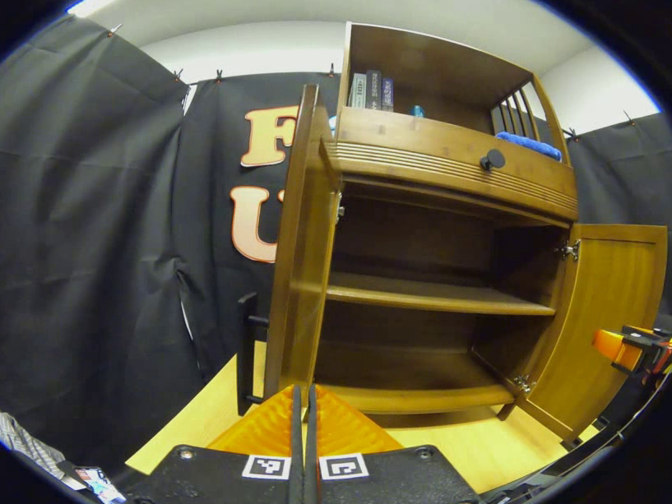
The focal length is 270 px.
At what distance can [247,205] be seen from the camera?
1.128ft

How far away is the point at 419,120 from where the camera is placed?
0.418ft

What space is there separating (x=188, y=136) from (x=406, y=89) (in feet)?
1.106

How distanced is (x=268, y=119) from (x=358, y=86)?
18.8 centimetres

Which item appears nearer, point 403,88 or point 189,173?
point 403,88

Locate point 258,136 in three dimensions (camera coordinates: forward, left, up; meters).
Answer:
(0.336, 0.108, 0.193)

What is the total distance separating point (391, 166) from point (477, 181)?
0.159 feet

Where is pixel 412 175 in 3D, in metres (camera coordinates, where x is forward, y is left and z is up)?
(0.126, -0.040, 0.044)

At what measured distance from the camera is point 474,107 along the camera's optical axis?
0.678 feet

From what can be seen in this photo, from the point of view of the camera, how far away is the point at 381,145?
5.04 inches

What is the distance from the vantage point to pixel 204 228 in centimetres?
34.8

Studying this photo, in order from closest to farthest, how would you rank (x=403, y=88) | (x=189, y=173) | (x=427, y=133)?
(x=427, y=133), (x=403, y=88), (x=189, y=173)

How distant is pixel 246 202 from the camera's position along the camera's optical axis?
343 millimetres

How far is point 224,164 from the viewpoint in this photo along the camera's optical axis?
1.121 ft

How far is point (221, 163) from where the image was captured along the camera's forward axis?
341mm

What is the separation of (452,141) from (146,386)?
1.738 feet

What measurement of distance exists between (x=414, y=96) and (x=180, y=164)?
35.0cm

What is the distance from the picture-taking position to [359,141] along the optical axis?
12.9cm

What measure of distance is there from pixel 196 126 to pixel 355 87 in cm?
29.1

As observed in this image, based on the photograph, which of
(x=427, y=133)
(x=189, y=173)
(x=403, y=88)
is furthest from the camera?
(x=189, y=173)

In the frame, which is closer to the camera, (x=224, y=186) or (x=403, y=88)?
(x=403, y=88)

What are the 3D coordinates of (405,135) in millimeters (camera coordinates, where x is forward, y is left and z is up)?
(128, -40, 72)
